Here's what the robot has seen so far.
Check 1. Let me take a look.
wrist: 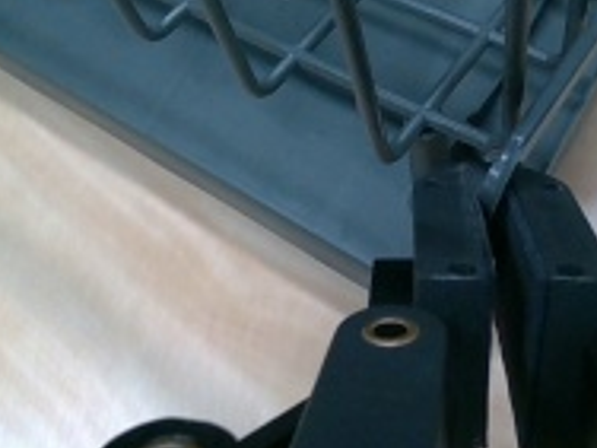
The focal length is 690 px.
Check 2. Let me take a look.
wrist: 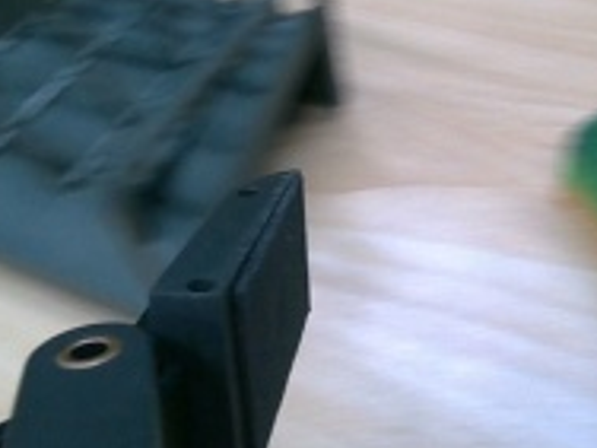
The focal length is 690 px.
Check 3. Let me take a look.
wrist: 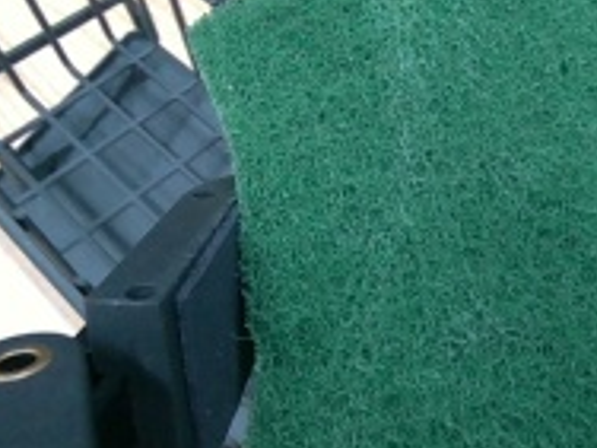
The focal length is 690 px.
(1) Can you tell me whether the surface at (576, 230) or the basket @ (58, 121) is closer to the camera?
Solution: the surface at (576, 230)
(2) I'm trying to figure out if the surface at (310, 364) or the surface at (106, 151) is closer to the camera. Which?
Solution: the surface at (310, 364)
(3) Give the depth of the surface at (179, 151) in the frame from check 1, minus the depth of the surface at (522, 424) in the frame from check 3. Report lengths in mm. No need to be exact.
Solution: 91mm
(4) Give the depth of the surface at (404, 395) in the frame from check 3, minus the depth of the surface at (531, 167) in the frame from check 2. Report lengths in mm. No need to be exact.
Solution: -128mm
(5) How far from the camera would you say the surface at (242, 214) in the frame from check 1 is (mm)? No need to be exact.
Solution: about 174mm
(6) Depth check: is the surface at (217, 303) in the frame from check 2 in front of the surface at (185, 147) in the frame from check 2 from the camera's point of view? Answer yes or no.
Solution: yes
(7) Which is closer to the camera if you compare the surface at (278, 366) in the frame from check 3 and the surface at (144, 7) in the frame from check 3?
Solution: the surface at (278, 366) in the frame from check 3
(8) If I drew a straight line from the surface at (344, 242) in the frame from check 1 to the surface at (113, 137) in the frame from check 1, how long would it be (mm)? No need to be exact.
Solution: about 87mm
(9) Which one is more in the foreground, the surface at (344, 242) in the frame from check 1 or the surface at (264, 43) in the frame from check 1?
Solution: the surface at (344, 242) in the frame from check 1
